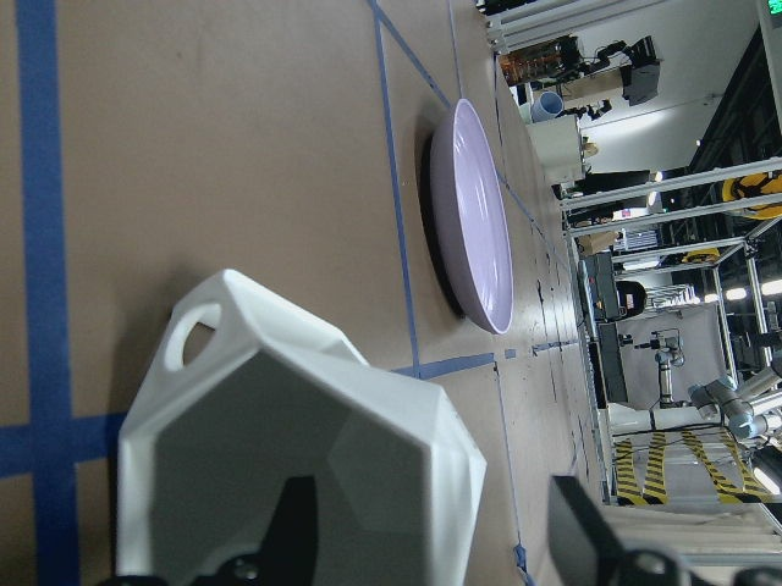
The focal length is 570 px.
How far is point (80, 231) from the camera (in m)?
0.14
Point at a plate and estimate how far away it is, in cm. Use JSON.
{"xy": [490, 289], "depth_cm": 53.5}
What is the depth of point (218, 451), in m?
0.13
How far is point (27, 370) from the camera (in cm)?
11.8
